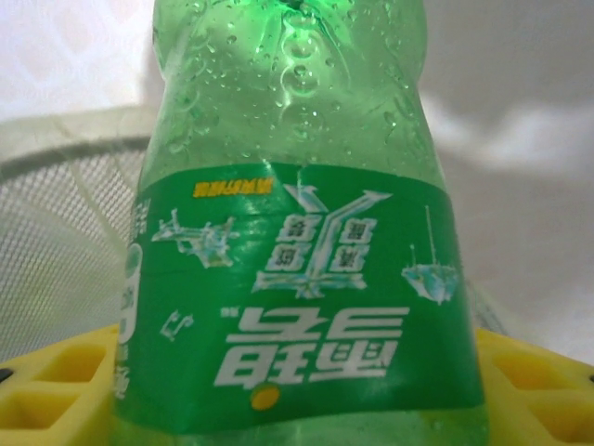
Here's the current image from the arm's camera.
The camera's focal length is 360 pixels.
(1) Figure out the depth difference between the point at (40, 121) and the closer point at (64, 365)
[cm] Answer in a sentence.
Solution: The depth of the point at (40, 121) exceeds that of the point at (64, 365) by 8.1 cm.
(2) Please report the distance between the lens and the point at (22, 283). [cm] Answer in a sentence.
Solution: From the viewpoint of this photo, the point at (22, 283) is 17.1 cm away.
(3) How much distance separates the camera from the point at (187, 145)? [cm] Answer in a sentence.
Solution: Measured from the camera, the point at (187, 145) is 6.5 cm away.
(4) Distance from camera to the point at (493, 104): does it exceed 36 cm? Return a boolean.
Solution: false
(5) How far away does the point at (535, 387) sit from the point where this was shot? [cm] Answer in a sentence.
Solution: The point at (535, 387) appears at a camera distance of 6.7 cm.
